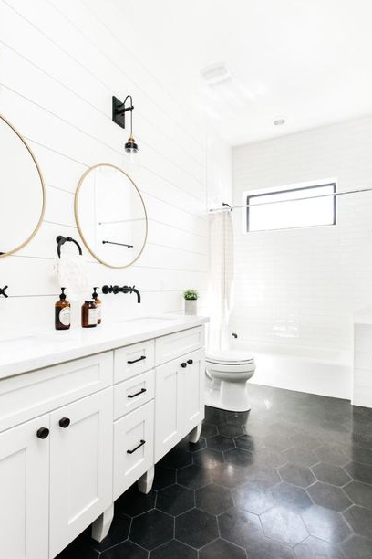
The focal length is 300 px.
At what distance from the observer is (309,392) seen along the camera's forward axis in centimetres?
300

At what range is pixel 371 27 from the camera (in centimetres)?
211

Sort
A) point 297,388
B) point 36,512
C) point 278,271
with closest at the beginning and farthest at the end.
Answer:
point 36,512 → point 297,388 → point 278,271

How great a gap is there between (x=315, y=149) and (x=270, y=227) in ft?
3.37

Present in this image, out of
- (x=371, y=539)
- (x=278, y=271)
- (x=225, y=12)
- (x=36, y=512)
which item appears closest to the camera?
(x=36, y=512)

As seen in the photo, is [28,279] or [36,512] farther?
[28,279]

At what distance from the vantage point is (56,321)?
152cm

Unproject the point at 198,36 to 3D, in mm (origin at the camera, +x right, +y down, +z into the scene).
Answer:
(94, -1791, 2225)

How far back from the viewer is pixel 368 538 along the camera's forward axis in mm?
1282

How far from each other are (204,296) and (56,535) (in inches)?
94.0

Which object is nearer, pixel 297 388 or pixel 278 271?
pixel 297 388

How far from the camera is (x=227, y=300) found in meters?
3.27

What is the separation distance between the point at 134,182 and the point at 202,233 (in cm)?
120

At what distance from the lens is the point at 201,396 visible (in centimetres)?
205

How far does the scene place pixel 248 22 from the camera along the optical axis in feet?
6.92

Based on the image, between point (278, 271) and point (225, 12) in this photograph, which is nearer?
point (225, 12)

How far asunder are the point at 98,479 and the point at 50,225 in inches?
46.9

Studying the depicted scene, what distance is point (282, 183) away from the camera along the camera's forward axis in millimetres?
3684

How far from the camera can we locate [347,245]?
130 inches

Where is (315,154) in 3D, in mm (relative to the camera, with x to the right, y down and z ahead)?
(1523, -1464, 3485)

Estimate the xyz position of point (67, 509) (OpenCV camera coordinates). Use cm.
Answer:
(-42, 82, 107)

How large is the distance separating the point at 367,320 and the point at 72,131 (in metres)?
2.87

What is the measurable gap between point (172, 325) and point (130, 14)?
2.12 meters
